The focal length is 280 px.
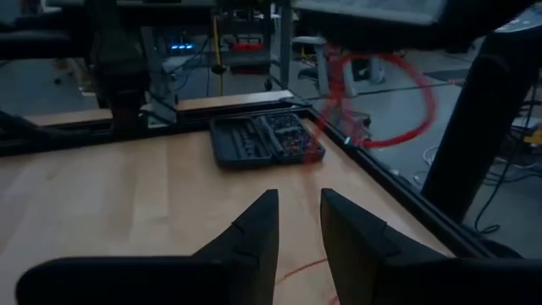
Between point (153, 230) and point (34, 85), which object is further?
point (34, 85)

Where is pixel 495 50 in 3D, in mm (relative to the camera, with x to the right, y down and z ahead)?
(524, -243, 638)

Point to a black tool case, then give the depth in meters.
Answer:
[263,139], 0.486 meters

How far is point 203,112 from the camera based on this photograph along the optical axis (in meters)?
0.586

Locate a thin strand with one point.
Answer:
(291, 270)

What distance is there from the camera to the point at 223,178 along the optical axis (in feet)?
1.369

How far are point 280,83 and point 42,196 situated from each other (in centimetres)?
252.2

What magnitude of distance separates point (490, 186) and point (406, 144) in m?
0.618

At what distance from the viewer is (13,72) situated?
11.056 feet

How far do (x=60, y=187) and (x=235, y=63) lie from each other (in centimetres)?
262.2

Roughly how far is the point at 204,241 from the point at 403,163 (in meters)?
1.862

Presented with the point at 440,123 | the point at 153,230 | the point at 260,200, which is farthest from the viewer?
the point at 440,123

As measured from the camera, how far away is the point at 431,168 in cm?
87.4

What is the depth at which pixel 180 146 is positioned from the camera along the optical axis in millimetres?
495

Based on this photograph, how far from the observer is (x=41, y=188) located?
389 millimetres

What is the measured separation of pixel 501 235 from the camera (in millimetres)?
1353

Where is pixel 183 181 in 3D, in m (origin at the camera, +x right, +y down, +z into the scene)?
(-0.133, 0.042, 0.409)

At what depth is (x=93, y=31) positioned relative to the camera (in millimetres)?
423

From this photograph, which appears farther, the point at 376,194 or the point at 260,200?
the point at 376,194
